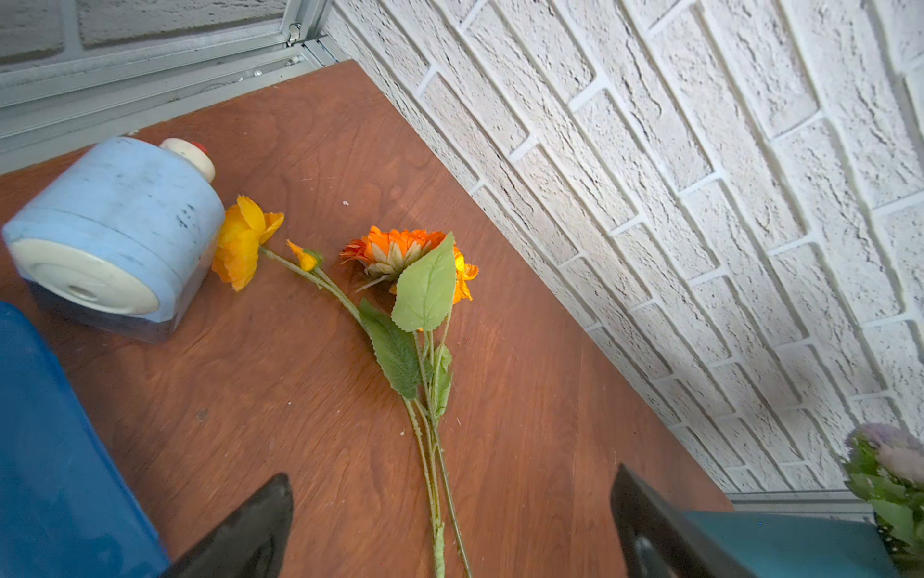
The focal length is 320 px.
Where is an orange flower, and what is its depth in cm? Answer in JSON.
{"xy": [386, 251], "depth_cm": 26.8}
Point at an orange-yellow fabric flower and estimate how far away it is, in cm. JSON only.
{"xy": [248, 227], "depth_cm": 21.9}
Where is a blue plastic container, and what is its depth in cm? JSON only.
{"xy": [110, 242], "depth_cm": 12.7}
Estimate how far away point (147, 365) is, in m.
0.187
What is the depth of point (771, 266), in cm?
43.9
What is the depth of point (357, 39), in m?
0.428
